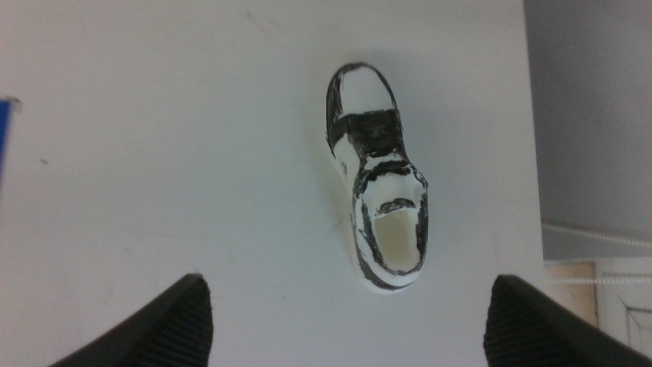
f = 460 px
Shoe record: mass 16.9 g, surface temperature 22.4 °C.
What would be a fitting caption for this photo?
A small black-and-white shoe lies on a pale tabletop.

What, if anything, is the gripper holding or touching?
The gripper isn't holding anything; its dark fingers are apart with nothing between them.

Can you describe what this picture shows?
A little white shoe with black markings rests on a light surface near its edge, with two blurry dark gripper fingers at the bottom and a bit of something blue at the left.

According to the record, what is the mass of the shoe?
16.9 g

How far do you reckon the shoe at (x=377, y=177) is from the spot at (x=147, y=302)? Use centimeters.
18.0 centimeters

